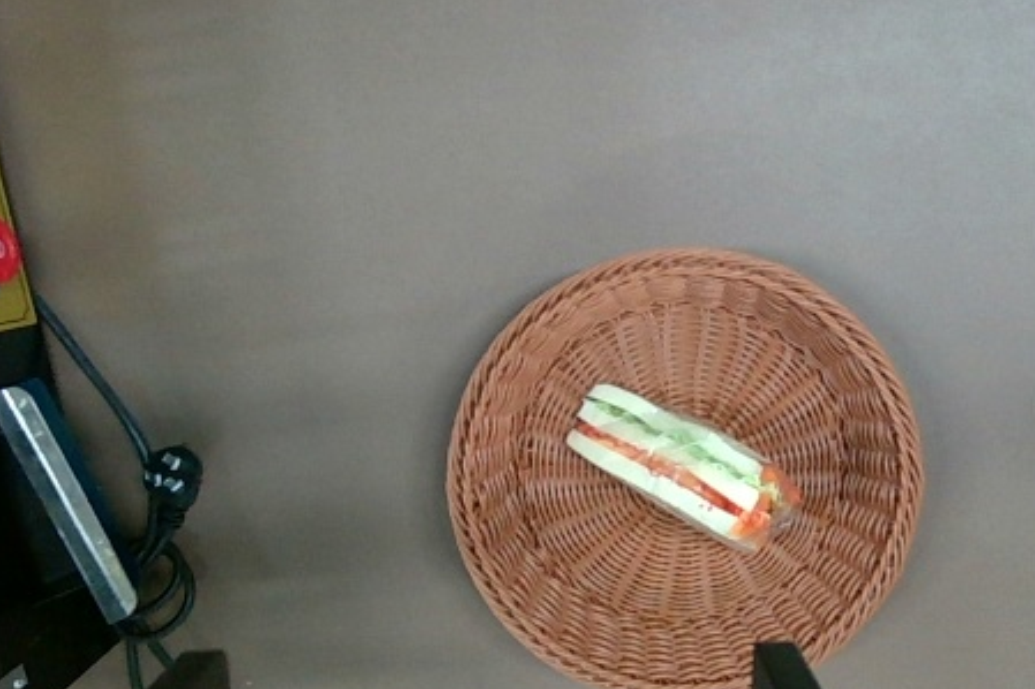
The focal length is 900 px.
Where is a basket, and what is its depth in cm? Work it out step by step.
Pixel: (632, 602)
Opposite edges: (473, 580), (892, 370)
Apparent size = sqrt((892 - 473)**2 + (580 - 370)**2) = 469 px
Physical size ~ 29.1 cm
Distance from the camera = focal length * physical size / apparent size = 900 * 29.1 / 469 = 55.8 cm
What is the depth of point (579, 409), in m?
0.590
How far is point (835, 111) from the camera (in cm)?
56.6
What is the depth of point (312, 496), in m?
0.618
